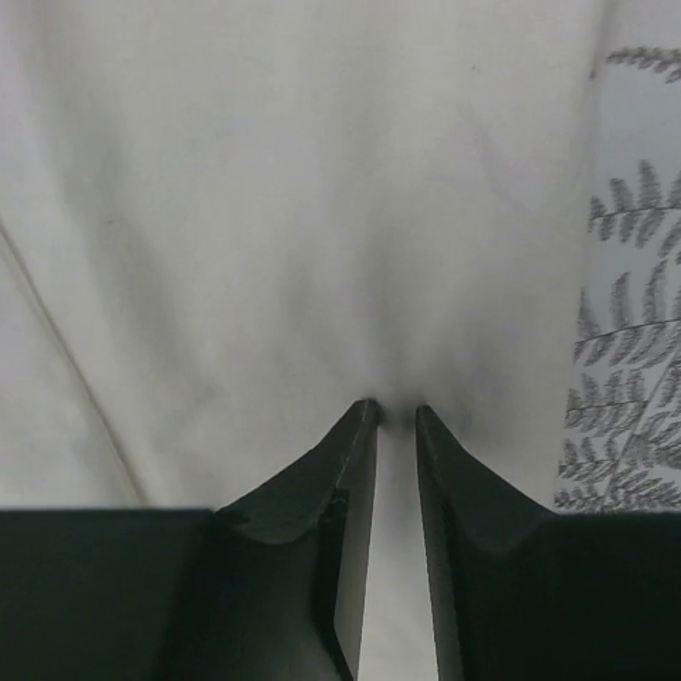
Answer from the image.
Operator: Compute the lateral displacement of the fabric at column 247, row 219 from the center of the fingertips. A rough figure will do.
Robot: 3 centimeters left.
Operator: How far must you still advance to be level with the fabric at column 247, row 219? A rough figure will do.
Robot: About 2 centimeters.
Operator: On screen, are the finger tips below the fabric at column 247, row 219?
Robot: Yes.
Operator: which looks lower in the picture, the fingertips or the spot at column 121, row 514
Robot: The spot at column 121, row 514.
